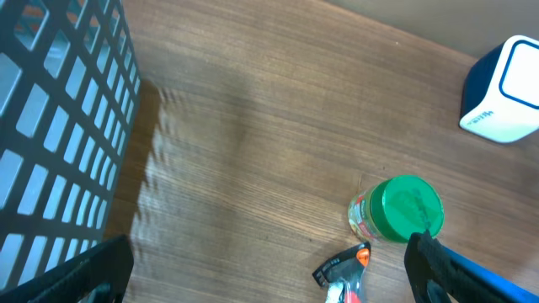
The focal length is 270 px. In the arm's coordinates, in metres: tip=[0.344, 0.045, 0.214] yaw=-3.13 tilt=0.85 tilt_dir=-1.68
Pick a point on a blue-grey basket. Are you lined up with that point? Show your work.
Blue-grey basket: at (70, 78)
Spot straight below the gripper: (240, 257)
Gap right in the image ≈ -0.119 m
Gap up in the image ≈ 0.101 m
Image right, in the arm's axes = (cos(yaw), sin(yaw)) = (cos(-3.13), sin(-3.13)) = (-1.000, -0.012)
Image up, in the arm's axes = (-sin(yaw), cos(yaw)) = (0.012, -1.000)
Move = gap right × image right + gap up × image up = -0.119 × (-1.000, -0.012) + 0.101 × (0.012, -1.000) = (0.120, -0.100) m
Target = tip + move = (0.344, 0.045) + (0.120, -0.100) = (0.464, -0.055) m
Distance to move = √(0.120² + (-0.100)²) = 0.156 m
Lined up (within 0.02 m)? 0.156 ≥ 0.02, so no
